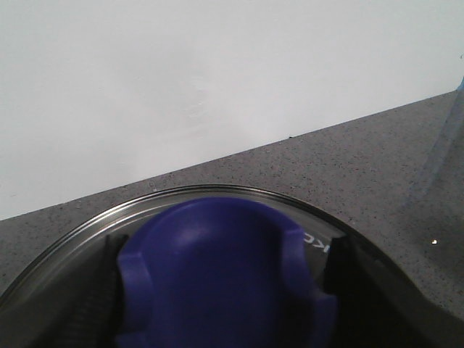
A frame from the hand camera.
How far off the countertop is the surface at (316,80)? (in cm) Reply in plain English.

It's 7.9 centimeters up.

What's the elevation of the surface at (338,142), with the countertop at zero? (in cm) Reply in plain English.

It's 0.0 centimeters up.

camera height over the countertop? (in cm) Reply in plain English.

It's 28.0 centimeters up.

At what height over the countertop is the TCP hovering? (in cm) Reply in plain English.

The tips are 18.0 centimeters up.

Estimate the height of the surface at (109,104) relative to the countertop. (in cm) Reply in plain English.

It's 10.1 centimeters up.

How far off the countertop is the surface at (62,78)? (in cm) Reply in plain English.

It's 13.2 centimeters up.

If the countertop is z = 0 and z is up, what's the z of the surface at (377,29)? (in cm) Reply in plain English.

Its height is 13.2 centimeters.

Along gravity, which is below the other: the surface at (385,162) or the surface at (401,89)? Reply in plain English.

It's the surface at (385,162).

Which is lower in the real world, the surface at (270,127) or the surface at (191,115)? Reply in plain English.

The surface at (270,127) is lower.

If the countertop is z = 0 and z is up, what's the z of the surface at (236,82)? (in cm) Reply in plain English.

Its height is 9.8 centimeters.

